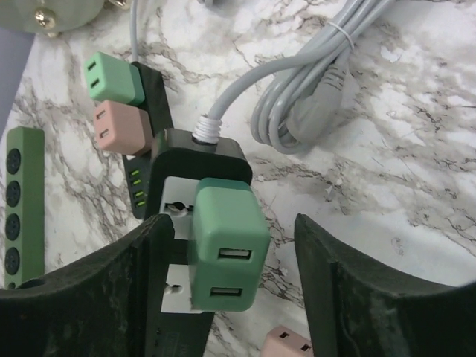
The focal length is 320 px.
[request] Tell me if the green power strip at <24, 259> is on the left or right side of the fingertips as seen in the image.
[reply] left
[request] So if the green power strip at <24, 259> were to go to where the green charger plug at <229, 238> is, what's that move in the camera's left/right, up/down and forward/back? Answer in mm.
[reply] right: 281 / up: 80 / back: 285
